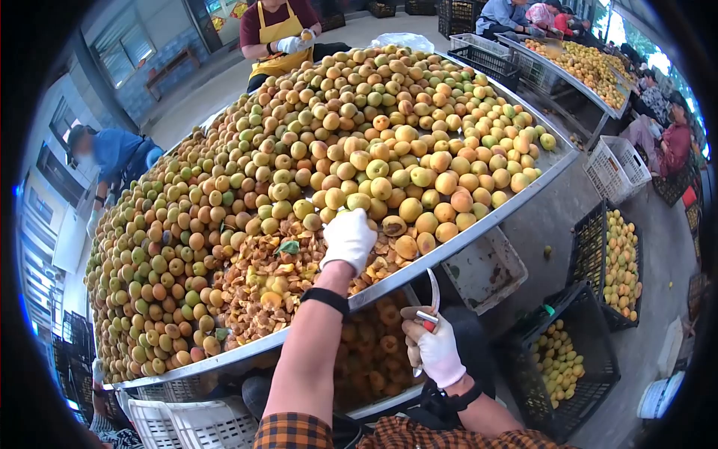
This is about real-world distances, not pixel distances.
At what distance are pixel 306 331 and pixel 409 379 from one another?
414 mm

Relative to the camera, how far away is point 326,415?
0.169 meters

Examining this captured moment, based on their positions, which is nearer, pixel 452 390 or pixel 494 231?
pixel 452 390

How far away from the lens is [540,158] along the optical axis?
526 millimetres

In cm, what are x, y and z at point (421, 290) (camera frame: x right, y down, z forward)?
(18.4, 22.7, 74.8)

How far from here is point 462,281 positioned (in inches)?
31.24

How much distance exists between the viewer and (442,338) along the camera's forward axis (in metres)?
0.293

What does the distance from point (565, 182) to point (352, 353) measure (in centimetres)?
130.0

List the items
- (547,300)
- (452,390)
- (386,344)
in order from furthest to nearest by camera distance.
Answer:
(547,300), (386,344), (452,390)

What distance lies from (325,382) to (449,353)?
0.181 metres

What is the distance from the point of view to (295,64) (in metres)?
0.937

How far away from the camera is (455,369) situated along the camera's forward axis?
10.48 inches

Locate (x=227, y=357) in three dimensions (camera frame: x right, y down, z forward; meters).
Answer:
(-0.288, 0.273, 0.346)

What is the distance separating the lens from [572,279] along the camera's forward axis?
665 mm

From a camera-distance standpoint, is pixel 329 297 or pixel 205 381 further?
pixel 205 381

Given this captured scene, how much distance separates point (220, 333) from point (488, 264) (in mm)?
904

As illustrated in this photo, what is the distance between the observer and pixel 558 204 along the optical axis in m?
0.837

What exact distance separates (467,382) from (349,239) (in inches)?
11.42

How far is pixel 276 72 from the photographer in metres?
0.941

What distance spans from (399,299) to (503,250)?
482mm

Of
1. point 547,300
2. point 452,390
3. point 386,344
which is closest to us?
point 452,390

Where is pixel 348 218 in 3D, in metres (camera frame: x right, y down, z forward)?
(-0.034, -0.009, 0.389)

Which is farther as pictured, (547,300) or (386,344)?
(547,300)
